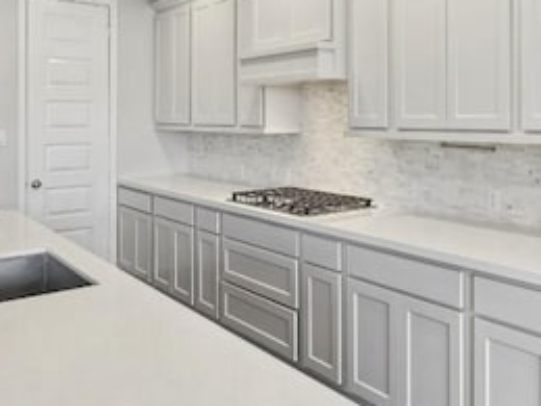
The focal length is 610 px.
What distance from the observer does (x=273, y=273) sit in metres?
3.47

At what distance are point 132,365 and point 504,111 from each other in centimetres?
166

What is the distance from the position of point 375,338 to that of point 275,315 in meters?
0.85

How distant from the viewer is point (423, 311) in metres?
2.46

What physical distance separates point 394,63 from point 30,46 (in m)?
3.19

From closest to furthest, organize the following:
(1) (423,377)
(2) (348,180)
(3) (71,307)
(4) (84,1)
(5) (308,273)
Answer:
1. (3) (71,307)
2. (1) (423,377)
3. (5) (308,273)
4. (2) (348,180)
5. (4) (84,1)

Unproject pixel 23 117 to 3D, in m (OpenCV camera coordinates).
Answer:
(-1.77, -0.67, 5.05)

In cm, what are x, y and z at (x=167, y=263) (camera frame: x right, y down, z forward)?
(-68, 40, 476)

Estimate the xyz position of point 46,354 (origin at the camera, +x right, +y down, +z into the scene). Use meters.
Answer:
(-0.46, 0.32, 1.55)

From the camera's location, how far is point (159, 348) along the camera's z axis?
1.52 metres

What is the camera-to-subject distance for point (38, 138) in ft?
16.8

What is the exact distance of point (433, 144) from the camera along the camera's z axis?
3119 mm

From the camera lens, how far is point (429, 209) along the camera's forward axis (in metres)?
3.19

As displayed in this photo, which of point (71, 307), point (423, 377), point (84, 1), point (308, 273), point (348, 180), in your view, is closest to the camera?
point (71, 307)

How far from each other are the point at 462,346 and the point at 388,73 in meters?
1.34

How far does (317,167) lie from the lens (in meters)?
4.13

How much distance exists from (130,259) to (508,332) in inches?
150

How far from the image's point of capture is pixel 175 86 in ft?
17.0

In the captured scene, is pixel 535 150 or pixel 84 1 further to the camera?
pixel 84 1

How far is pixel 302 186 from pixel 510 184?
180 centimetres

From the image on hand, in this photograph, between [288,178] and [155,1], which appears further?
[155,1]

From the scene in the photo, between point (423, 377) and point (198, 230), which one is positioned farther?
point (198, 230)

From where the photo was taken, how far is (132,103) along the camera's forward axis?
18.0ft
